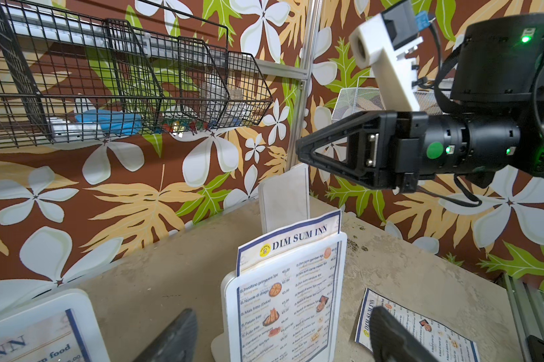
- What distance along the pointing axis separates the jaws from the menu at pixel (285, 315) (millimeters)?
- 105 mm.
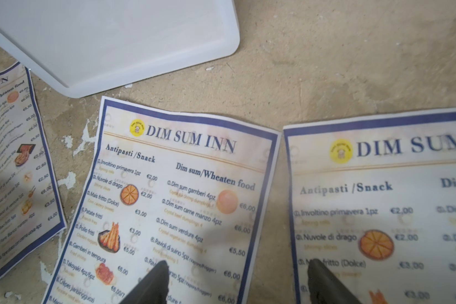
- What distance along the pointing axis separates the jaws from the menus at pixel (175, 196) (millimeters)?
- 44 mm.
